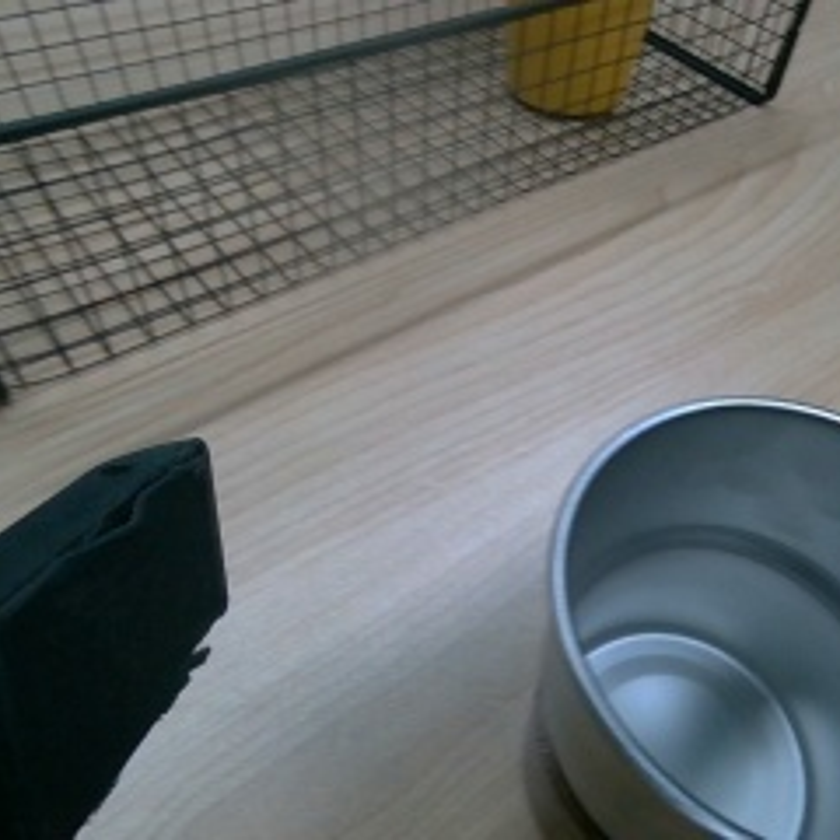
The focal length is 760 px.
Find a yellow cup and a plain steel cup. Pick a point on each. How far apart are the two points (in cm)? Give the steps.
Yellow cup: pixel (572, 43), depth ≈ 32.8 cm
Plain steel cup: pixel (778, 705), depth ≈ 18.5 cm
Gap across the image ≈ 23.6 cm
Depth gap = 32.8 - 18.5 = 14.3 cm
Distance = √(gap across the image² + depth gap²) = √(23.6² + 14.3²) = 27.6 cm
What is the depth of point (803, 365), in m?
0.268
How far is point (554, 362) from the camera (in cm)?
25.7
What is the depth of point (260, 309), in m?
0.260
